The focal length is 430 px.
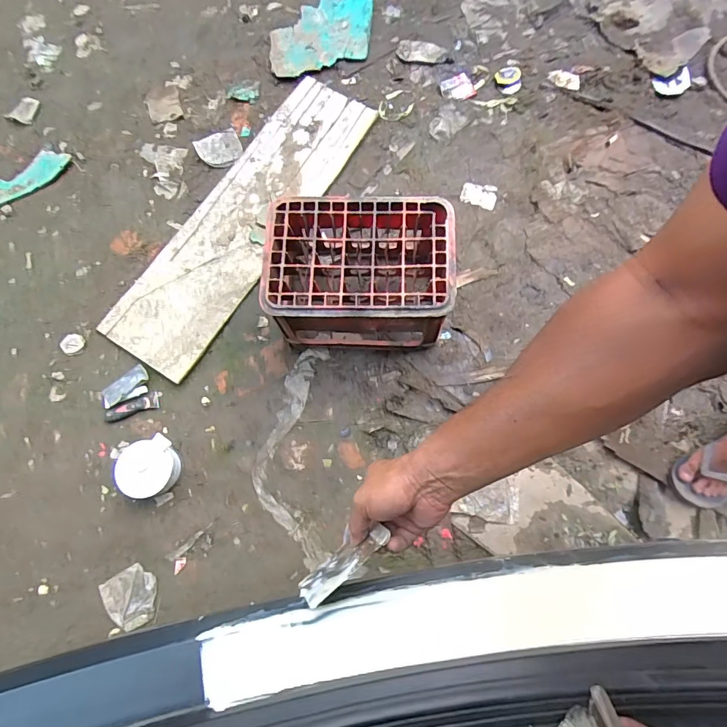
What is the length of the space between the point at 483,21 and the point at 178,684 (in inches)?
71.67

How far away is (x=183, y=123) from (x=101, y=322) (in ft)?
2.262

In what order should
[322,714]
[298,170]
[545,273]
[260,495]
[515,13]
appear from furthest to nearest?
[515,13], [298,170], [545,273], [260,495], [322,714]

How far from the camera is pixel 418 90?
1358mm

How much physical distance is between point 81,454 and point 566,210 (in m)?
1.415

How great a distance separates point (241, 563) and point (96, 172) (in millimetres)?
1213

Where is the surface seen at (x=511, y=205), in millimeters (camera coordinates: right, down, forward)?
(413, -442, 1198)

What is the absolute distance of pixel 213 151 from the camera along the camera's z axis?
51.19 inches

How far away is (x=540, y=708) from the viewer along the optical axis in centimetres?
34.5

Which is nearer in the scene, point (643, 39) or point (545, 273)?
point (545, 273)

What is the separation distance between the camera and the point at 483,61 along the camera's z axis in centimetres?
137.0

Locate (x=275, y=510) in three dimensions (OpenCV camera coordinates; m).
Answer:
(-0.207, 0.345, 1.006)

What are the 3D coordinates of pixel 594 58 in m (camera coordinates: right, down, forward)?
(0.717, -0.946, 1.333)

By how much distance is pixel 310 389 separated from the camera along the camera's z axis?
3.551ft

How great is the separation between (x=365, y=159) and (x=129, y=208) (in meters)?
0.717

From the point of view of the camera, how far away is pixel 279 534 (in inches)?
38.84

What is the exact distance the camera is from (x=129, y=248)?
48.17 inches

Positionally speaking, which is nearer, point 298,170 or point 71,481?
point 71,481

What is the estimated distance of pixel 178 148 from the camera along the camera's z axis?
1.329 metres

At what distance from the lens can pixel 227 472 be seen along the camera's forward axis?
1.044 m

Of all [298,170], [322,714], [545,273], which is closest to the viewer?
[322,714]

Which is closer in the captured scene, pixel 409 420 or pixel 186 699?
pixel 186 699

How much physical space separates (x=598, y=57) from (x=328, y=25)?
87.3 centimetres
